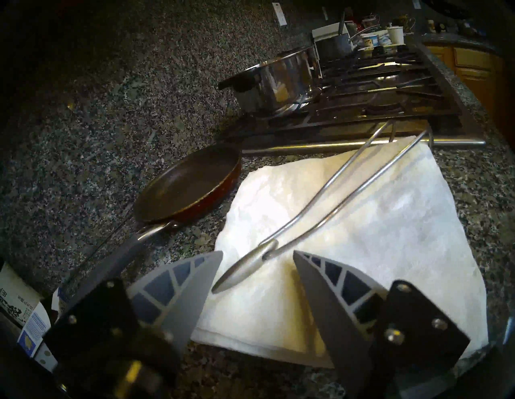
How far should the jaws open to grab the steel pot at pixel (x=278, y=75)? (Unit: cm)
~10.2 centimeters.
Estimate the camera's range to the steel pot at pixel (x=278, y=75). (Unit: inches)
~13.2 inches.
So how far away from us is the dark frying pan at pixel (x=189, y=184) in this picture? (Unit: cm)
~36.5 centimeters.
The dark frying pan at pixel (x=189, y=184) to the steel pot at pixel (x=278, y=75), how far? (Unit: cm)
~25.7 centimeters.
